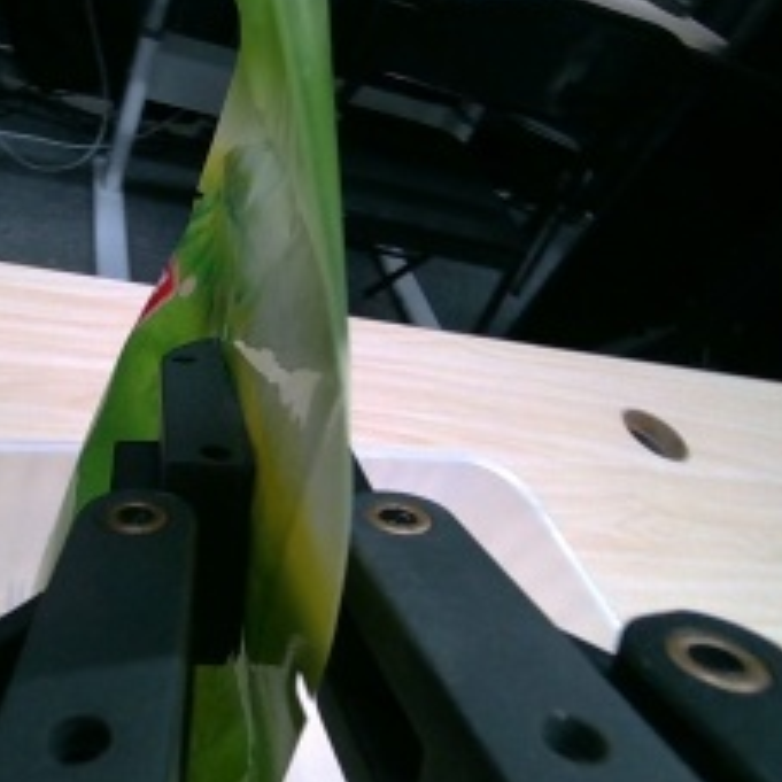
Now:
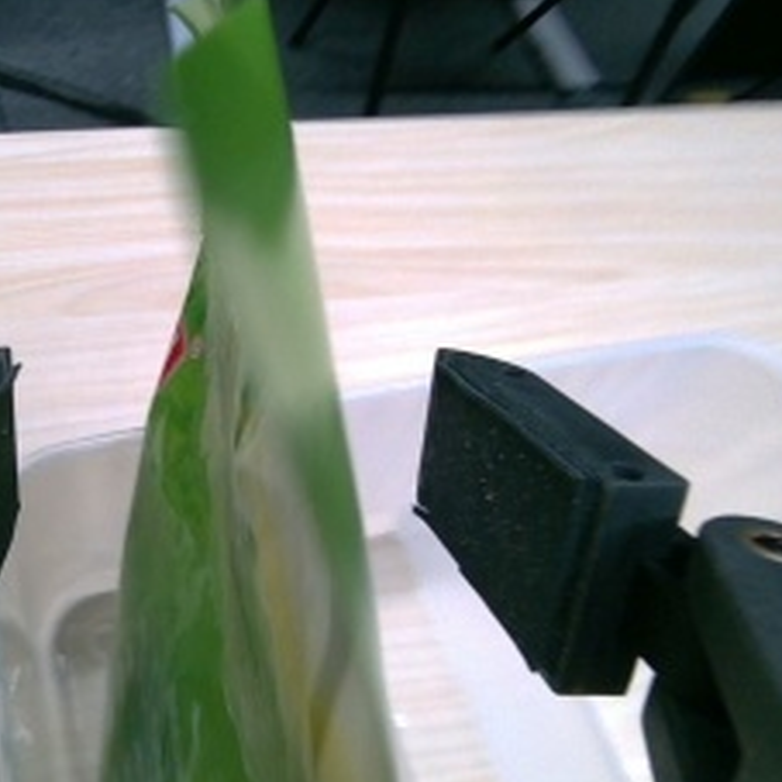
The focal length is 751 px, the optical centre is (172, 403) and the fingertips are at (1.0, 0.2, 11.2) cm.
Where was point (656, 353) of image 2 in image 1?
[435, 462]
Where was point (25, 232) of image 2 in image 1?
out of view
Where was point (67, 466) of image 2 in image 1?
out of view
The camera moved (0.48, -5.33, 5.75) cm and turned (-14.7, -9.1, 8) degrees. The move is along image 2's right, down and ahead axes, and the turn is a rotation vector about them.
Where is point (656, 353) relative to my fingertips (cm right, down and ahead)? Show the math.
In image 1: (435, 462)
Lens distortion: small
With the camera's turn undone = (435, 462) rotated by (14.7, 9.1, -8) degrees = (577, 215)
Disparity in y = 215 - 353 = -138 px
Pixels from centre = 215 - 403 = -188 px
Depth = (focal length × move down - pixels from centre × move ahead) / disparity = (751 × (-5.33) - (-188) × 5.75) / (-138) = (-4002.83 - (-1081)) / (-138) = -2921.83 / (-138) = 21.2 cm
Right of the camera = (x - centre x) × depth / focal length = (656 - 172) × 21.2 / 751 = 13.7 cm
Down from the camera = (y - centre y) × depth / focal length = (353 - 403) × 21.2 / 751 = -1.4 cm
From the fingertips = (right, down, depth) - fingertips = (13.7, -1.4, 21.2) - (1.0, 0.2, 11.2) = (12.7, -1.6, 10.0) cm
Between the fingers? no
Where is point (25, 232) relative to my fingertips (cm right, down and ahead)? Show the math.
In image 1: out of view, so can't triangulate
Depth by eye ≈ 33.8 cm
Right of the camera = (x - centre x) × depth / focal length = (25 - 172) × 33.8 / 751 = -6.6 cm
Down from the camera = (y - centre y) × depth / focal length = (232 - 403) × 33.8 / 751 = -7.7 cm
From the fingertips = (right, down, depth) - fingertips = (-6.6, -7.7, 33.8) - (1.0, 0.2, 11.2) = (-7.6, -7.9, 22.6) cm
Between the fingers? no
